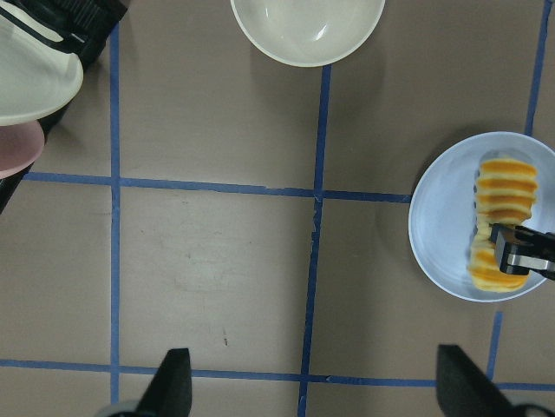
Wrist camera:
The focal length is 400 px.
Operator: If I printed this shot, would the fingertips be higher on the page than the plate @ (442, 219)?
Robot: no
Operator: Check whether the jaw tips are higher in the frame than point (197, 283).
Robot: no
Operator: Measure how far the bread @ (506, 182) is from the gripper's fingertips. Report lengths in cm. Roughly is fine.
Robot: 38 cm
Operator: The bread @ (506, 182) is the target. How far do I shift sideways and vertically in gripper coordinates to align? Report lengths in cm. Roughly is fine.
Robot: 24 cm right / 6 cm up
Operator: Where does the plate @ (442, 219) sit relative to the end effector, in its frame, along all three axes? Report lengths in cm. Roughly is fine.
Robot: 18 cm right / 1 cm up / 33 cm forward
